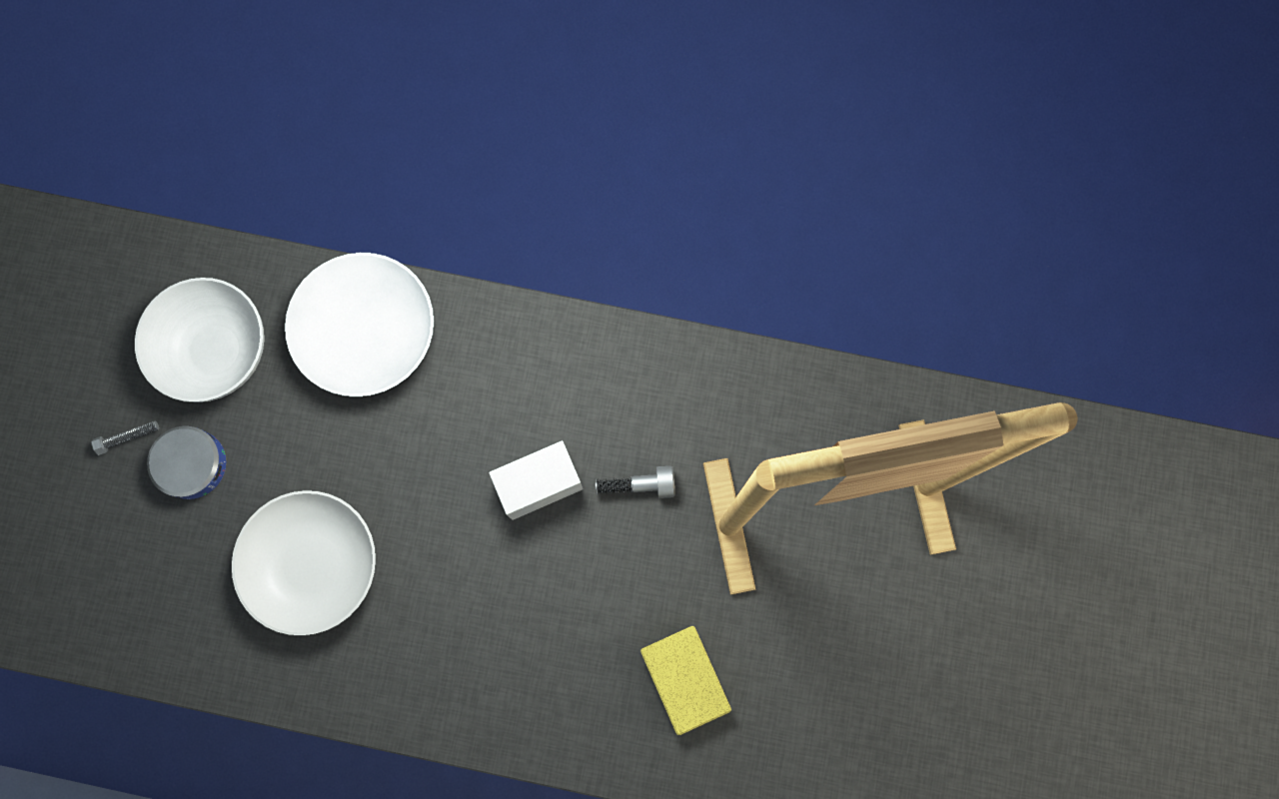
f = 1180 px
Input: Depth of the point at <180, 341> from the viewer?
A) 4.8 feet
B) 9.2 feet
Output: A
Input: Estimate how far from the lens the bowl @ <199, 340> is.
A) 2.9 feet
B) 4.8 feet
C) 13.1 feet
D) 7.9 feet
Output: B
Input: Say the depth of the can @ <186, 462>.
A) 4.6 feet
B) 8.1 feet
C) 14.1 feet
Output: A
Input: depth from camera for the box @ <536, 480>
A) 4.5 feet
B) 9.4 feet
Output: A
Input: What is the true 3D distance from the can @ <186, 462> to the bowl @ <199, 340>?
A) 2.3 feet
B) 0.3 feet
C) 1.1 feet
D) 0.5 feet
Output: D
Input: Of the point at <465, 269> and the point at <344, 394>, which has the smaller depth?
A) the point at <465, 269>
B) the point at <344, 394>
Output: B
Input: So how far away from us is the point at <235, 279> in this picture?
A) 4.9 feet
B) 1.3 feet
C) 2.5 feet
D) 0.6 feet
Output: A
